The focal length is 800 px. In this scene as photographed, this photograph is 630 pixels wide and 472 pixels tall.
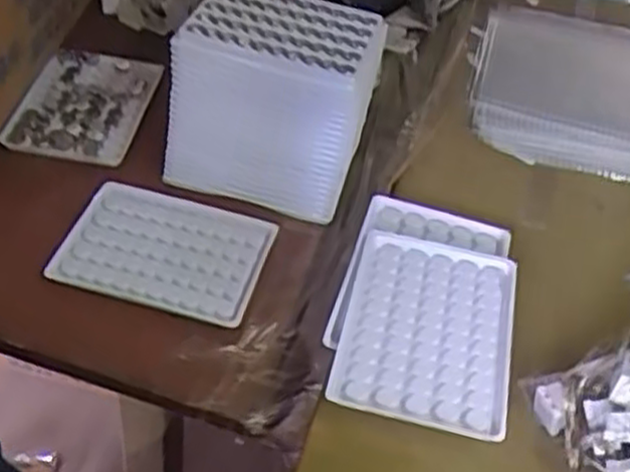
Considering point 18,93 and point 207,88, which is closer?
point 207,88

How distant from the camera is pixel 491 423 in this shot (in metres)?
0.411

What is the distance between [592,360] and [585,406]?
0.028 metres

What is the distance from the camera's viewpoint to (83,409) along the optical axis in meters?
1.231

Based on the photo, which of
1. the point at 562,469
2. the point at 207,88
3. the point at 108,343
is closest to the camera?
the point at 562,469

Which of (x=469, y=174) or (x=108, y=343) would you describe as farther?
(x=469, y=174)

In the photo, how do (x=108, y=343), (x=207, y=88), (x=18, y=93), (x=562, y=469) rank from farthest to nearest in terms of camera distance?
(x=18, y=93)
(x=207, y=88)
(x=108, y=343)
(x=562, y=469)

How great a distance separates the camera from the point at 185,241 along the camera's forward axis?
1.796 ft

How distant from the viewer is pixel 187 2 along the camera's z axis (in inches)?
29.66

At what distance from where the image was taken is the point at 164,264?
53.3 centimetres

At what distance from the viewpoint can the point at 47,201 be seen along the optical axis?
567 mm

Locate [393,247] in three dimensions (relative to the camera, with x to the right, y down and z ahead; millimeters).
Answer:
(48, 7, 493)

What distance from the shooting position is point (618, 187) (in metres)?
0.573

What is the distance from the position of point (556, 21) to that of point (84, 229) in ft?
1.451

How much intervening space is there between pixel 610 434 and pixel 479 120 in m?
0.293

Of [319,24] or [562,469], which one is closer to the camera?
[562,469]

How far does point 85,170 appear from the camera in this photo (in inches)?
23.15

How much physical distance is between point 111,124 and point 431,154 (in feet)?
0.809

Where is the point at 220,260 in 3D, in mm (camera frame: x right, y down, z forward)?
(-63, 16, 538)

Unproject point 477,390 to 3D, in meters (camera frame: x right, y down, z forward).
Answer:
(0.087, 0.082, 0.426)

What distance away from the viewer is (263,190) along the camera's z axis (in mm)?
567

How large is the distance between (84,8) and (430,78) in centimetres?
32.0

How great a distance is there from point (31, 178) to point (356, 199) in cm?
24.0
